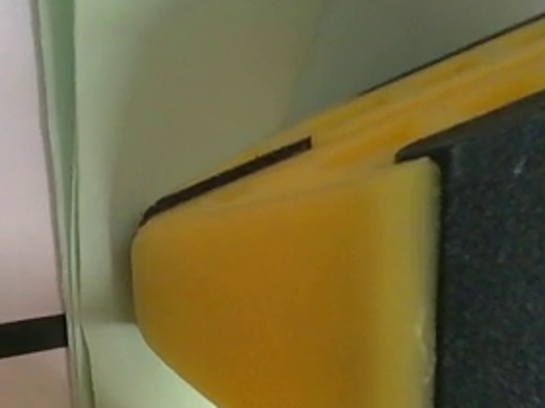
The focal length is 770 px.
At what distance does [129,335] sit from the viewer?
94 mm

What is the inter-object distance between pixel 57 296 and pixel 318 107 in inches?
1.93

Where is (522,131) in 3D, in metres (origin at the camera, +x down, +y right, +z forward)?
(-0.005, 0.018, 0.061)

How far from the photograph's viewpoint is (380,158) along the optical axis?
0.069 m

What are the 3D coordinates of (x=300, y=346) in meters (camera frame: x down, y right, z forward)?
(0.013, 0.002, 0.071)

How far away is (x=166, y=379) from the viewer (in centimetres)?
9.7

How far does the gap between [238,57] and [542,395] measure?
60mm

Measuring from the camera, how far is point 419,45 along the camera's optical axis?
13.1 centimetres

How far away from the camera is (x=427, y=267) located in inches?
2.51

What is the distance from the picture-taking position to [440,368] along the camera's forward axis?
6.5 cm

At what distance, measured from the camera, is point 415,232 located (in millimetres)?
63

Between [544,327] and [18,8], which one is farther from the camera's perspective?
[18,8]

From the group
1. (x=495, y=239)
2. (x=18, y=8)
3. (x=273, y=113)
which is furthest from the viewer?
(x=273, y=113)

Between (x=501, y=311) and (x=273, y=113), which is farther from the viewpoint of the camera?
(x=273, y=113)

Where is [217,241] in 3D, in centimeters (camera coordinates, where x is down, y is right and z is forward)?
(0.4, -0.6, 7.7)

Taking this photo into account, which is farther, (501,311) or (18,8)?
(18,8)

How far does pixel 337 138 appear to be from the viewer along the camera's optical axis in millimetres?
85

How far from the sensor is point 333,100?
0.388 feet

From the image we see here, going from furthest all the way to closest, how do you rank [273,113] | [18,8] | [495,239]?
[273,113] > [18,8] > [495,239]

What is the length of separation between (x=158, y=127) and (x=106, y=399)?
35 mm

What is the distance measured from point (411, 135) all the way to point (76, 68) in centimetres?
4.1

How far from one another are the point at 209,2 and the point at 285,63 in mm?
15
